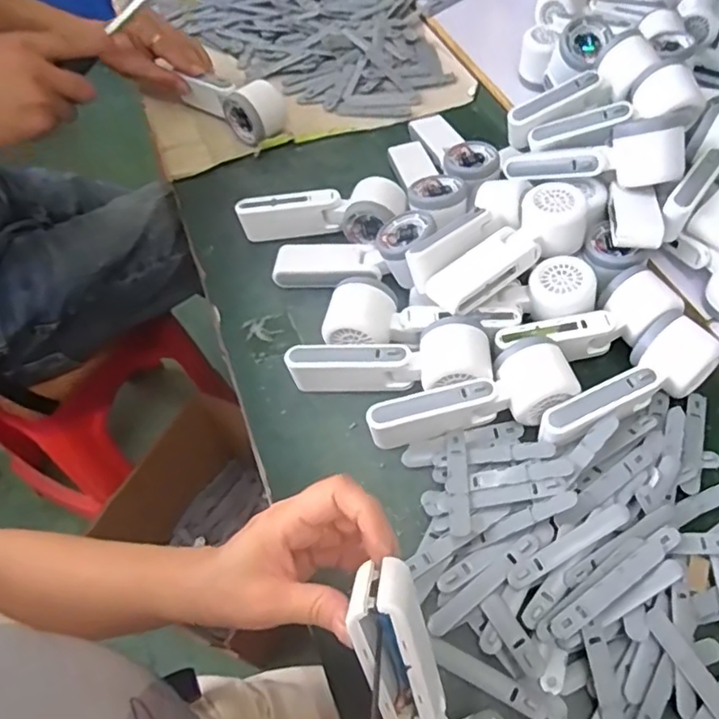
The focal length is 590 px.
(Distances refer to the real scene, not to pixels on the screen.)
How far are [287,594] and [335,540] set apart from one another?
3.9cm

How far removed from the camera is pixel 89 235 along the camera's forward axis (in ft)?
2.70

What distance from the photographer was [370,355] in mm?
481

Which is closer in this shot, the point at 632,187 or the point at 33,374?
the point at 632,187

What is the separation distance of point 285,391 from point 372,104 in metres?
0.45

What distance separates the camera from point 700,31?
73.0 cm

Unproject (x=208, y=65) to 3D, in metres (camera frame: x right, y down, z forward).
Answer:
(-0.180, -0.362, 0.781)

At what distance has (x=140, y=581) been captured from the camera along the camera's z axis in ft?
1.11

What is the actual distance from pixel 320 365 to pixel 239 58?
0.57 meters

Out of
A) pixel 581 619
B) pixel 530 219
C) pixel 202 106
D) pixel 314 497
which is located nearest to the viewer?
pixel 314 497

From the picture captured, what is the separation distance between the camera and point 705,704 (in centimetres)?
33.0

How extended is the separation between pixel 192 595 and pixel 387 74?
0.71 m

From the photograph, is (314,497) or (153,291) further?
(153,291)

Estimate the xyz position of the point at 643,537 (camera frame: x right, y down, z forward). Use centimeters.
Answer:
(19.6, 12.3, 37.4)

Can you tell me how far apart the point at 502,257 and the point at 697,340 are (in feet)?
0.58

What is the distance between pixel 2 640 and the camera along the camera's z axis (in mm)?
259

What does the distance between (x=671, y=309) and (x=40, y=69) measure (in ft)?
1.94

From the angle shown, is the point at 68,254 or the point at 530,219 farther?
the point at 68,254

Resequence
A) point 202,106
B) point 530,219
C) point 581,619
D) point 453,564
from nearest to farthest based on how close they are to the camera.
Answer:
point 581,619
point 453,564
point 530,219
point 202,106

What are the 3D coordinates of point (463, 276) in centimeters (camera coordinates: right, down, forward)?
(9.3, -7.2, 51.3)

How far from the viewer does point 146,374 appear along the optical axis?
5.079ft

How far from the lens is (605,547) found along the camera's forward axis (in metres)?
0.37

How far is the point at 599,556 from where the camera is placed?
14.60 inches
